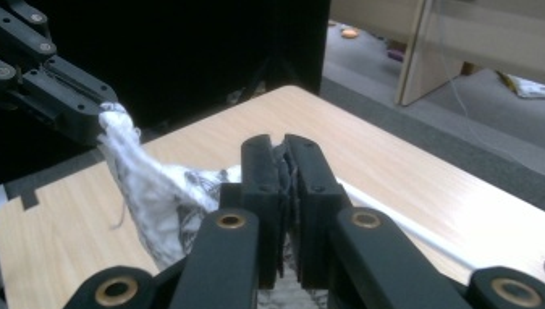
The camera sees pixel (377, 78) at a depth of 6.9 feet.
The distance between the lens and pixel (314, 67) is 5.1 feet.
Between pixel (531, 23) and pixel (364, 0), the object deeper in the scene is pixel (364, 0).
